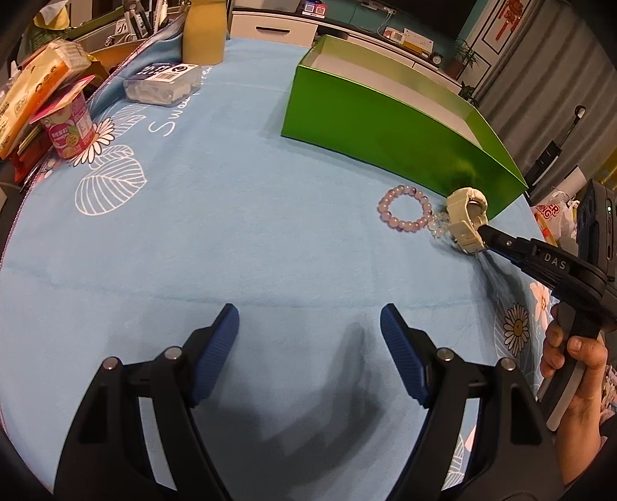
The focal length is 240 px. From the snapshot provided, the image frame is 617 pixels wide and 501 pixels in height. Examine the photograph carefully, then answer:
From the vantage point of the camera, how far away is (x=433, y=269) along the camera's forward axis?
0.568 ft

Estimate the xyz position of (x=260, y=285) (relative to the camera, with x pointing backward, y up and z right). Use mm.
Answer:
(-133, -24, -28)

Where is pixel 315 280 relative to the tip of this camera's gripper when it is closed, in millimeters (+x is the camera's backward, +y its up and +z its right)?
(-13, 12, 4)

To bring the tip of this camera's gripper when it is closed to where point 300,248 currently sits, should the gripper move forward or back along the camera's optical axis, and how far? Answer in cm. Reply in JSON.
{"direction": "forward", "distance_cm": 2.1}

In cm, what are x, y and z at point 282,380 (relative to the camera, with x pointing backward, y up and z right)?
(-11.0, -7.2, -1.4)

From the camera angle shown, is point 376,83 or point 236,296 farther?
point 376,83

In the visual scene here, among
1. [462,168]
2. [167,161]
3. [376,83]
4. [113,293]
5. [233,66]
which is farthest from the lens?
[376,83]

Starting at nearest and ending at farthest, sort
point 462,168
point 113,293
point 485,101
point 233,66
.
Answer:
point 113,293 < point 462,168 < point 233,66 < point 485,101

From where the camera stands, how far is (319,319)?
0.13 meters

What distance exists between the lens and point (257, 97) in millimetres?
229

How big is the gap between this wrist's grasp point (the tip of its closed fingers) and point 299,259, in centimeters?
3.1

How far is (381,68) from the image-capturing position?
272mm

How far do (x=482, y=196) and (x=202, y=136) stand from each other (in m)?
0.27

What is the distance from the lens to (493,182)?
0.19 metres

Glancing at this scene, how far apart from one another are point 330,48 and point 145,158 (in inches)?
11.60

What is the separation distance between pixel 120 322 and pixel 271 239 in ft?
0.36

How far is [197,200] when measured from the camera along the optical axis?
0.486ft

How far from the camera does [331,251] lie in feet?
0.51

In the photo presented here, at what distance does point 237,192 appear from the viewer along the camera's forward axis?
16.0 centimetres

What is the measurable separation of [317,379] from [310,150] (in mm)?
181

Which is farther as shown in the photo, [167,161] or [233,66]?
[233,66]

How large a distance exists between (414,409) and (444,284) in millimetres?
101

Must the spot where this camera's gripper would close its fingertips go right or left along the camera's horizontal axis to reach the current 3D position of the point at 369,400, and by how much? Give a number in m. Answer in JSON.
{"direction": "right", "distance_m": 0.036}

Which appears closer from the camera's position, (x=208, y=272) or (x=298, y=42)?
(x=208, y=272)

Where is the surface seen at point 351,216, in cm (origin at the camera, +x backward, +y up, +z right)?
(-17.6, 2.1, 3.3)

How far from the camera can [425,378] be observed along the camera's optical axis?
0.216ft

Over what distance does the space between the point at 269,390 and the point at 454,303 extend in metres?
0.15
